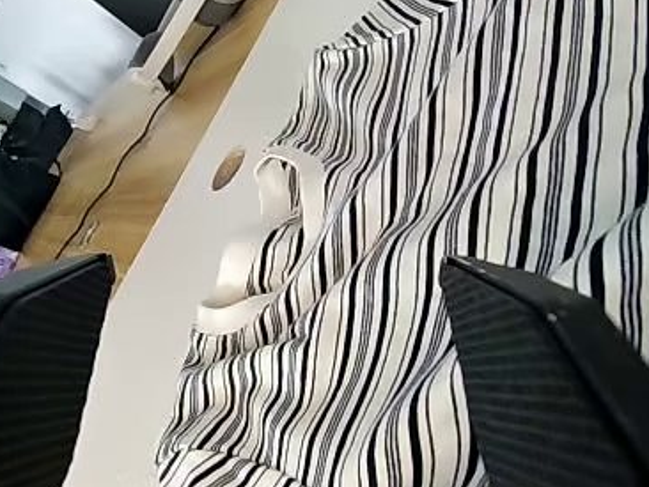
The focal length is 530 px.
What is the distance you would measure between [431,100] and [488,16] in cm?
5.3

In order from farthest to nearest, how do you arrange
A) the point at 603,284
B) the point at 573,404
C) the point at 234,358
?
the point at 234,358, the point at 603,284, the point at 573,404

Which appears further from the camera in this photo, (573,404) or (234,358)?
(234,358)

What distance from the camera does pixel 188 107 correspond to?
2.359 feet

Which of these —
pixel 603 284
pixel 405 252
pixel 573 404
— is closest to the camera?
pixel 573 404

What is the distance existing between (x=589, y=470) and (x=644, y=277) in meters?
0.110

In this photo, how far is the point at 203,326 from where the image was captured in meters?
0.344

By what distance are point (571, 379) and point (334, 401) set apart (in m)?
0.171

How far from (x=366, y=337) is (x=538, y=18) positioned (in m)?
0.166

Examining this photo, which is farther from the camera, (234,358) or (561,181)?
(234,358)

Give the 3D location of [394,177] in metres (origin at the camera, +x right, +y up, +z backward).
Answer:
(0.035, 0.033, -0.270)

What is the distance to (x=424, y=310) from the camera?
21.4 cm

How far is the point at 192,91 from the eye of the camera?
2.463 feet

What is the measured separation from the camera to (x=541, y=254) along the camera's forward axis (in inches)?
7.38

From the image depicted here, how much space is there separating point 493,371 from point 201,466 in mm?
227

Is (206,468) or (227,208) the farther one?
(227,208)

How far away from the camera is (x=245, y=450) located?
0.820 feet

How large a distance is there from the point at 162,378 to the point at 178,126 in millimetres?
444

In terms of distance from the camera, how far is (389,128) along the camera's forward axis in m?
0.296

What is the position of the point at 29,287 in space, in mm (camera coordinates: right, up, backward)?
(-41, -6, -73)

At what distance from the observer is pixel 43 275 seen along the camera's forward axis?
7.9 cm

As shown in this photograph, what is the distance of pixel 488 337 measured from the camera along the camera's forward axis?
0.087 metres

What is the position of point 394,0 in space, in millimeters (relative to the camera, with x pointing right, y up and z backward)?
(46, 163, -362)
